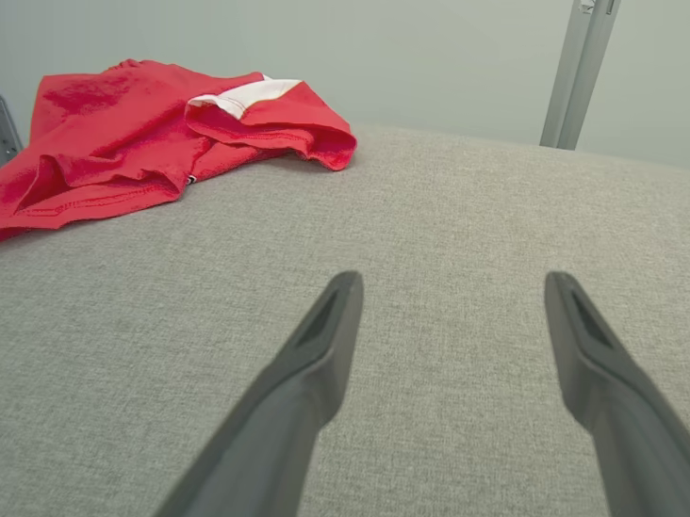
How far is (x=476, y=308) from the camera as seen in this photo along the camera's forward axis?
0.797 ft

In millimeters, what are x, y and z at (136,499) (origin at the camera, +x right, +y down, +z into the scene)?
(-77, 90, 186)

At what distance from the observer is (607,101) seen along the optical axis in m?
0.703

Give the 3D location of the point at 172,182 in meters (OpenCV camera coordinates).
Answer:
(-0.113, -0.051, 0.336)

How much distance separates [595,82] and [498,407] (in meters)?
0.699

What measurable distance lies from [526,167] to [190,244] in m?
0.279

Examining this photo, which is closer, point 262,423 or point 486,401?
point 262,423

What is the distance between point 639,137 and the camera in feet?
2.368

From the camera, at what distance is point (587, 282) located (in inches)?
10.05

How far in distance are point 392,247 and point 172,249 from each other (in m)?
0.130

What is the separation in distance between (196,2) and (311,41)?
0.597 ft

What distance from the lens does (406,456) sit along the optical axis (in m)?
0.187

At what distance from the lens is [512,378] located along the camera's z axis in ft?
0.685

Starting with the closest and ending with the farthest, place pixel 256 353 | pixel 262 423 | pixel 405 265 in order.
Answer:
pixel 262 423 < pixel 256 353 < pixel 405 265

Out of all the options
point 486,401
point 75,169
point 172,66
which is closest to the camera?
point 486,401

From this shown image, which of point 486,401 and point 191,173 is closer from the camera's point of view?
point 486,401

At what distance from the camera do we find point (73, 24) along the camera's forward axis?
822mm

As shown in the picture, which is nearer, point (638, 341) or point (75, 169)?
point (638, 341)

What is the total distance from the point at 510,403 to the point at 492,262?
0.099m

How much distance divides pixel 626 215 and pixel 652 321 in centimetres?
12.0

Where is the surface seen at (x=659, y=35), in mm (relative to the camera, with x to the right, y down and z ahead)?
(484, -352, 629)

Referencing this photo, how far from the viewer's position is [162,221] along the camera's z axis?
31.8 cm

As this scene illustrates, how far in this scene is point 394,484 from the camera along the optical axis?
18.0 centimetres
